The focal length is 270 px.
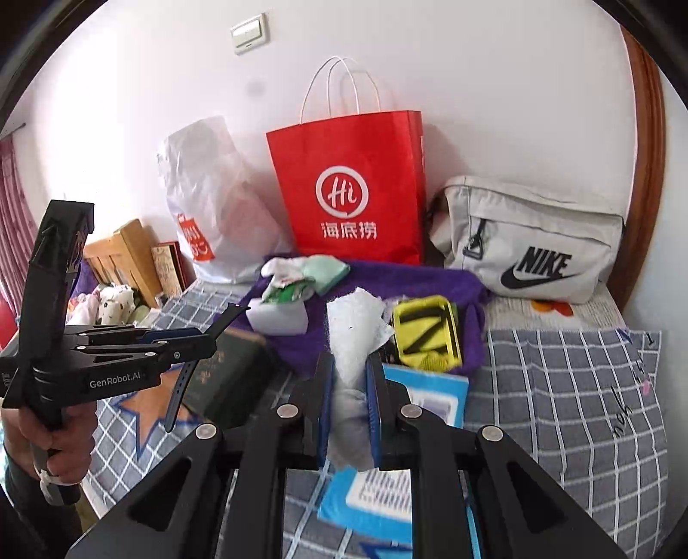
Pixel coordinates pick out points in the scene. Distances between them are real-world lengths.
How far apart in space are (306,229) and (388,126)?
0.750 ft

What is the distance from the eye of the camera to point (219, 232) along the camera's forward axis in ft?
1.314

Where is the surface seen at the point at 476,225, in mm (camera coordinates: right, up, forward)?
(190, 100, 357)

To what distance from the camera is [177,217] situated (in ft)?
1.342

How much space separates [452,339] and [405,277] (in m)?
0.159

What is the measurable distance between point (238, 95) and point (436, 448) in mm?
649

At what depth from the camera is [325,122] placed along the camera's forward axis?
1.065 feet

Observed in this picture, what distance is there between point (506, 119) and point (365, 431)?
503mm

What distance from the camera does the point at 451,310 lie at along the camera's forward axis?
31.2 centimetres

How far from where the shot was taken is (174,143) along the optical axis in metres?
0.303

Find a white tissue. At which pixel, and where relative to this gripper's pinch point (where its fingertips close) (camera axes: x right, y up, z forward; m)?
(355, 331), offset (0.001, 0.020, -0.015)

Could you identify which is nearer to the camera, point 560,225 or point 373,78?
point 560,225

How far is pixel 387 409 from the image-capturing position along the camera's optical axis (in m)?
0.077

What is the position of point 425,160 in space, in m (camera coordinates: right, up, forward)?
(0.137, 0.239, 0.424)

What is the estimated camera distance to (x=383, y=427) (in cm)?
6.9

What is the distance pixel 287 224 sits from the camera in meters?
0.542

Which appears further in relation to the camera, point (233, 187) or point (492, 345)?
point (233, 187)

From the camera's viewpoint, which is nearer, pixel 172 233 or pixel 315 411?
pixel 315 411
